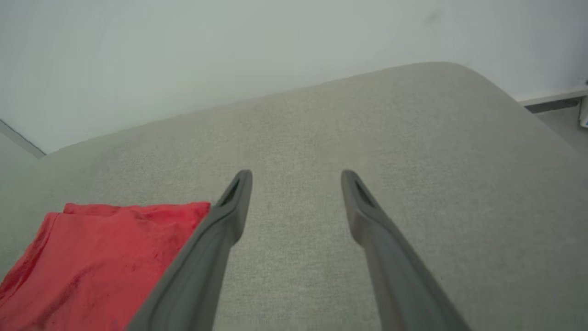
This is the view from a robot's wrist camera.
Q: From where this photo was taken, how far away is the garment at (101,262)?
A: approx. 206 millimeters
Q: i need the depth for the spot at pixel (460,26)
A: approx. 527 millimeters
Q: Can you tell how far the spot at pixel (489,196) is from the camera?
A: approx. 213 millimeters
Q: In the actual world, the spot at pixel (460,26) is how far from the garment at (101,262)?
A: approx. 799 millimeters
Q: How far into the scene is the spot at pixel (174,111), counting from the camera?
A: approx. 699 millimeters
